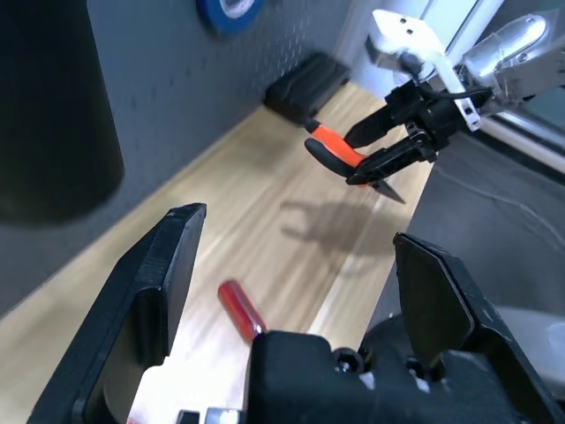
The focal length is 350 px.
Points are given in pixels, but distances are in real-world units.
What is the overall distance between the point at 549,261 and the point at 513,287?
0.256m

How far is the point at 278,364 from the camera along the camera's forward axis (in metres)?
0.058

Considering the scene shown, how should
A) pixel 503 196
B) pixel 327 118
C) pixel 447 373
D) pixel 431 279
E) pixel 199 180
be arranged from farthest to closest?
pixel 503 196 > pixel 327 118 > pixel 199 180 > pixel 431 279 > pixel 447 373

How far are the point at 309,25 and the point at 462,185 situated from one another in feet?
4.076

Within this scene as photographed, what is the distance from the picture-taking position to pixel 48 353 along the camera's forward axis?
1.008 ft

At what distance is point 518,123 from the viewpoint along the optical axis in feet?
5.355

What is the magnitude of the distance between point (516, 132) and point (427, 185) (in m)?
0.574

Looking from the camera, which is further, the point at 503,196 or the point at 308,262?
the point at 503,196

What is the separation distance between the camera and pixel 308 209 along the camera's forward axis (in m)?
0.464

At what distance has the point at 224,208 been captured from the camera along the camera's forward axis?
44.1 cm

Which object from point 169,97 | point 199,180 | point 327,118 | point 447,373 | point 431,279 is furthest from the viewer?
point 327,118

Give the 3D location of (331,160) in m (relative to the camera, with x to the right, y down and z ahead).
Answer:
(0.054, -0.055, 0.355)

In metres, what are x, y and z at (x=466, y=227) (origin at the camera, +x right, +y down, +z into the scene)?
(0.747, 0.052, 1.373)

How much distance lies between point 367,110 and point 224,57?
1.202 ft

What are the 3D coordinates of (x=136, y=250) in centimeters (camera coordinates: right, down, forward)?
(-3.6, 0.9, 8.9)

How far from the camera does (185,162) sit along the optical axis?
428 mm

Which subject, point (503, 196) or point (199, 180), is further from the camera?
point (503, 196)

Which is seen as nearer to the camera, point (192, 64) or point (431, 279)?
point (431, 279)

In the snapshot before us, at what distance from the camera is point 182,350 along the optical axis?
0.325 meters

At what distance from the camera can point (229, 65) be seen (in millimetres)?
406

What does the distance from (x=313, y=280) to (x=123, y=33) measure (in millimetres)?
293

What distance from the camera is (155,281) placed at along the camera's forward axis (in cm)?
8.1

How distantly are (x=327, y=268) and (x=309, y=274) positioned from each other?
2.4 centimetres
